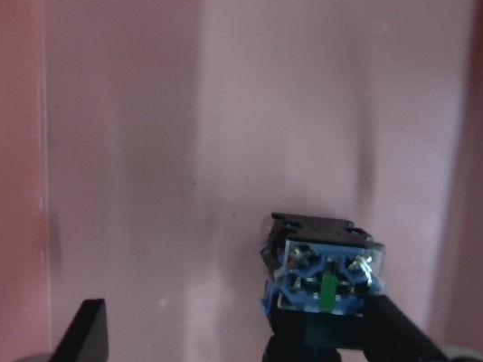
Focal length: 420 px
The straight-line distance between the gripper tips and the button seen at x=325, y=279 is 0.05 meters.
